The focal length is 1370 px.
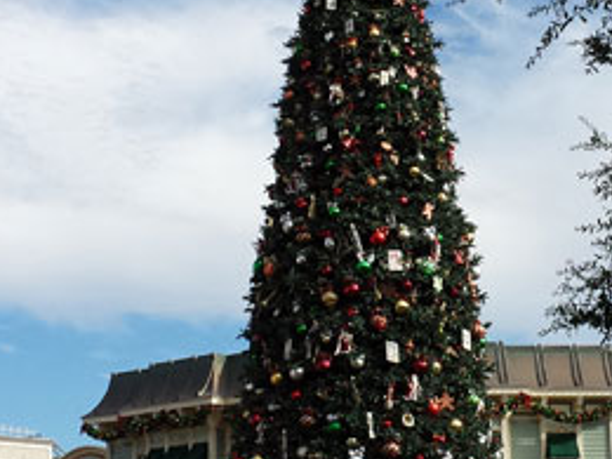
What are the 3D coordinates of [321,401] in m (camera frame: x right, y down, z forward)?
(0.21, 2.26, 18.32)

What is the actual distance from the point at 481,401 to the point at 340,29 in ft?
18.4

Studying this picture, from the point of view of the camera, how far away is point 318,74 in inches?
767

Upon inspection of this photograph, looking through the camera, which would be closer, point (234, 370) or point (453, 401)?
point (453, 401)

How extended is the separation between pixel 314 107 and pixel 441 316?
345cm

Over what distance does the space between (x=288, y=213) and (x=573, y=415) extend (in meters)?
26.0

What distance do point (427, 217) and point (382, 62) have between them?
2.30 metres

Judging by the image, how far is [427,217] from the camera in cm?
1892

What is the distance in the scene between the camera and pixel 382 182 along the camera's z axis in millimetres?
18883

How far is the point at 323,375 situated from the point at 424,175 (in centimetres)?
312

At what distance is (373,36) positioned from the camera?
63.5 feet

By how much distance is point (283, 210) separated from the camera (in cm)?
1923

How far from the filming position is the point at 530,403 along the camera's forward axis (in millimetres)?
42787

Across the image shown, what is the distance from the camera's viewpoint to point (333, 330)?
60.0 ft

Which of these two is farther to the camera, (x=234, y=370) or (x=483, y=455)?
(x=234, y=370)

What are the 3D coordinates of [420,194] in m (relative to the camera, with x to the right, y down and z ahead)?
(1.59, -0.49, 19.07)

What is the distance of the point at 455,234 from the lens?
19.3m

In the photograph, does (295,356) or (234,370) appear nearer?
(295,356)

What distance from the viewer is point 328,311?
1846cm

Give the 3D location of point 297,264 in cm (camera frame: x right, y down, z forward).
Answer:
(-10, 47, 1871)

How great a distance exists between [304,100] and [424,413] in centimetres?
473
